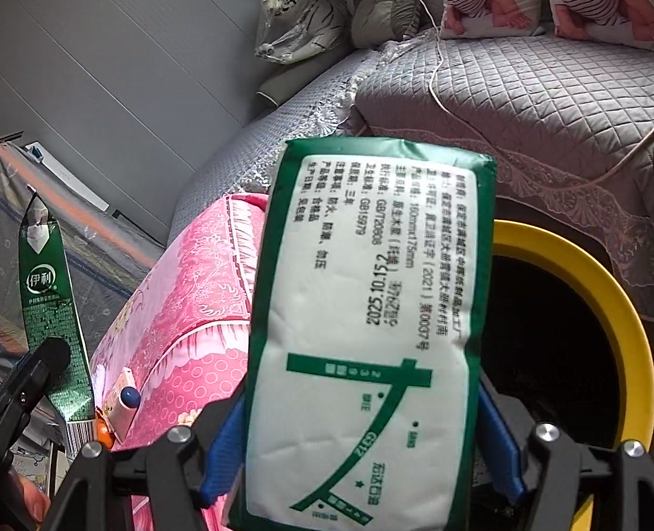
Give me the range from the camera to the green-and-white tissue pack near (368, 349). Reply in plain English. Its depth is about 3.4 inches.
How far away does the grey quilted sofa near (548, 95) sit from the point where this was shot? Reply in plain English. Somewhere near 15.6 inches.
What distance separates the yellow-rimmed trash bin near (622, 307) from the camera? Reply in plain English. The yellow-rimmed trash bin near (622, 307) sits about 4.9 inches away.
The yellow-rimmed trash bin near (622, 307) is how far from pixel (141, 175)? Reply in plain English. It comes to 86.0 inches.
